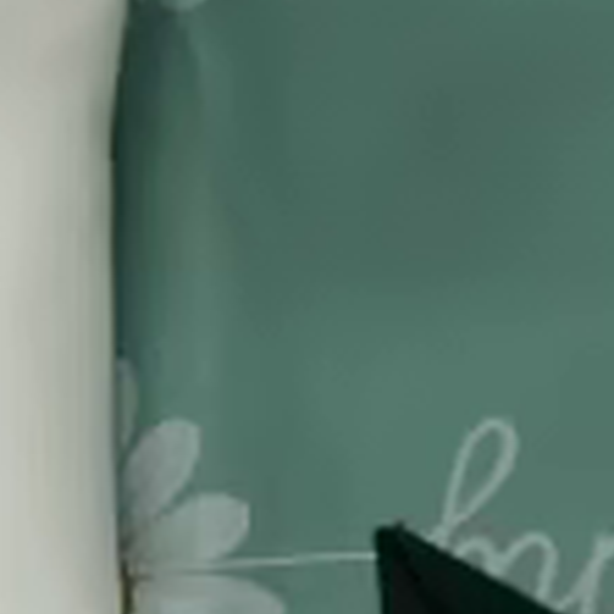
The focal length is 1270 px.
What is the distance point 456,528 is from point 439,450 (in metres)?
0.016

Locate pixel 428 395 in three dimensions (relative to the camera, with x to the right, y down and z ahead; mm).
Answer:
(22, 17, 243)

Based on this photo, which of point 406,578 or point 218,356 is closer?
point 406,578

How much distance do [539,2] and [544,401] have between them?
2.69 inches

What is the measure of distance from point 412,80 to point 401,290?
3.9 cm

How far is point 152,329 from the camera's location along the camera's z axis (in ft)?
0.908

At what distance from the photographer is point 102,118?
264 mm

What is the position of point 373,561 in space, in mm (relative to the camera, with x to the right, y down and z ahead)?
(13, 52, 262)

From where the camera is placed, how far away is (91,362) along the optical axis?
284mm

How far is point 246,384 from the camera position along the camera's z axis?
267 mm

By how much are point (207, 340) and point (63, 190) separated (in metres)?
0.045

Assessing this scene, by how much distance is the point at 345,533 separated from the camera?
26.4 cm

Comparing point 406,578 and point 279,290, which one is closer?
point 406,578

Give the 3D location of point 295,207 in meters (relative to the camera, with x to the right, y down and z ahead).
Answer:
(-0.002, -0.019, 0.247)

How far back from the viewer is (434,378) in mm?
242

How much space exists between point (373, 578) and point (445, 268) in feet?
0.228

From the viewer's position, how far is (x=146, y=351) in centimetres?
27.9

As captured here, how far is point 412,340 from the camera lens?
9.59 inches

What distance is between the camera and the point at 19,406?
11.56 inches
